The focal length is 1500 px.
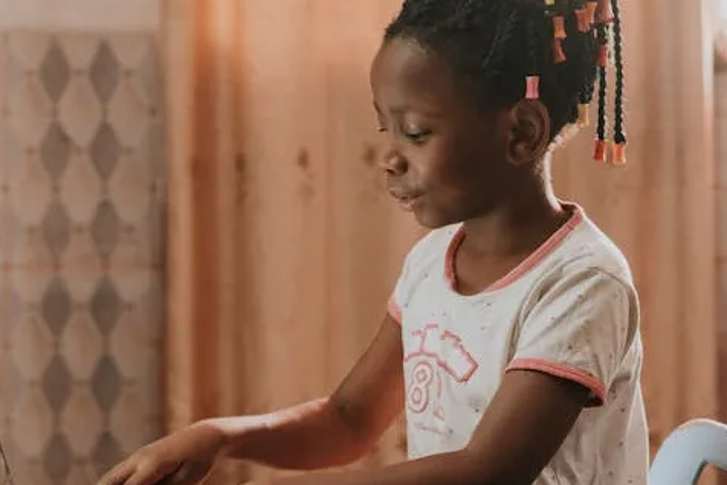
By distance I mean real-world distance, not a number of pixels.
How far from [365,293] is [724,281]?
0.82m

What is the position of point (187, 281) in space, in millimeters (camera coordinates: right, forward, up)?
(-362, 3096, -80)

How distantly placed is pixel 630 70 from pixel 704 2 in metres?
0.21

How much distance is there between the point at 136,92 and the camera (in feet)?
10.6

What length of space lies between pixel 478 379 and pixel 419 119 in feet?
0.81

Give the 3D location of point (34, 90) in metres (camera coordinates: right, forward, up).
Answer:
(-0.70, 3.22, 0.32)

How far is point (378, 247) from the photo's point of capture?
315 cm

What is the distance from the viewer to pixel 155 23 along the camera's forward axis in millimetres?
3201

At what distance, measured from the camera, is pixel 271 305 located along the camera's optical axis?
3.13 m

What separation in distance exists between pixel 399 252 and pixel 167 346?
1.71ft

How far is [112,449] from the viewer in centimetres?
328

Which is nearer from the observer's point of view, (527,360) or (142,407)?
(527,360)

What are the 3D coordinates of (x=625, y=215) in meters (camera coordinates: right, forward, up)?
(0.55, 3.13, 0.06)

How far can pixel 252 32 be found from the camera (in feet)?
10.1

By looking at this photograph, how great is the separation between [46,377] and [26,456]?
0.18 metres

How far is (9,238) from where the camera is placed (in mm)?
3244

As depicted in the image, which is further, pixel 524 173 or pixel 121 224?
pixel 121 224

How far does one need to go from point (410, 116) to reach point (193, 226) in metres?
1.75

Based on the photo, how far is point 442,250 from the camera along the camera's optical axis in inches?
61.0

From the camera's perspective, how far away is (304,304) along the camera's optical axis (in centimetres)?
313

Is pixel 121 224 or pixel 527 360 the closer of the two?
pixel 527 360
